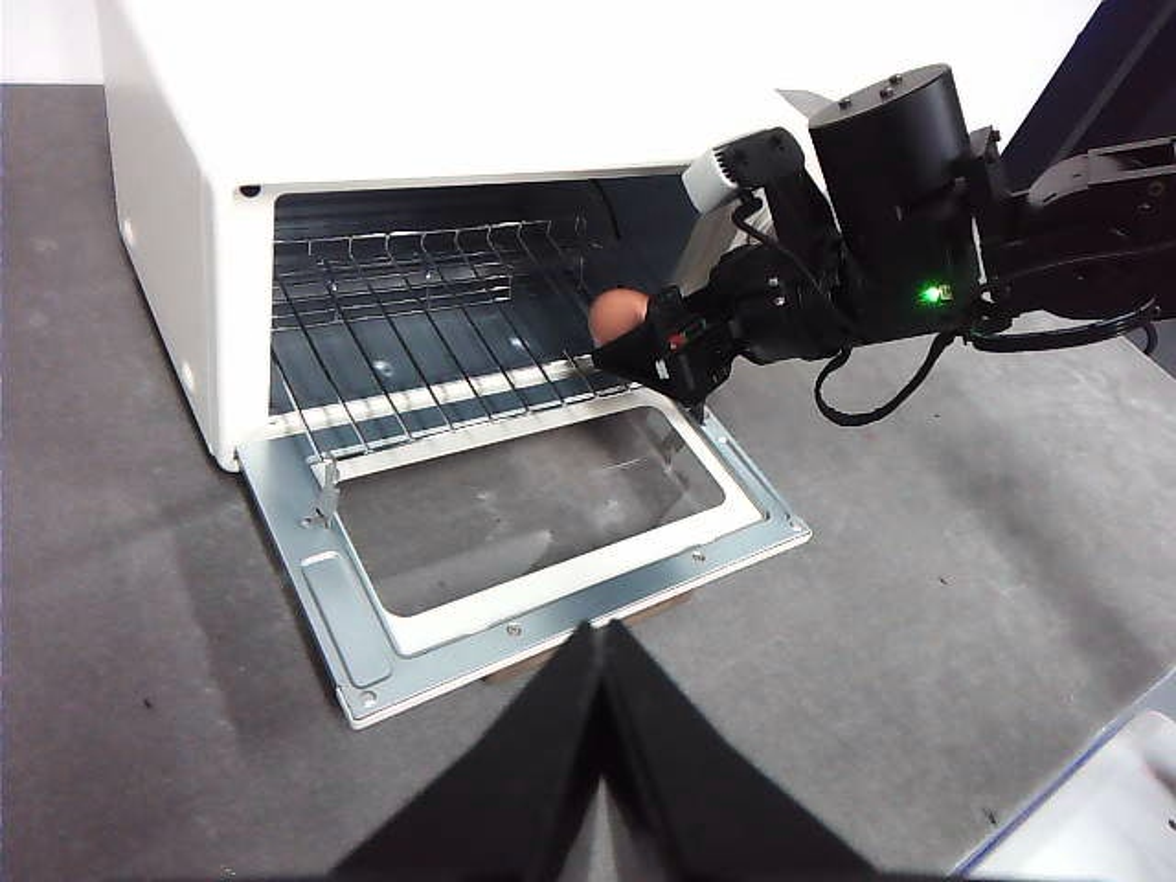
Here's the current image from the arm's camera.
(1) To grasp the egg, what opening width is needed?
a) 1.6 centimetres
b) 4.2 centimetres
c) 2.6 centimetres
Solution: b)
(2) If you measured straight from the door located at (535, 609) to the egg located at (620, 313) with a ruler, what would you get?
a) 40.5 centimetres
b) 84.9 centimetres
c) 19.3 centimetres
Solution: c)
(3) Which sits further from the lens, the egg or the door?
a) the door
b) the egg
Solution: b)
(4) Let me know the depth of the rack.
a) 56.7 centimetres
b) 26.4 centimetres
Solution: a)
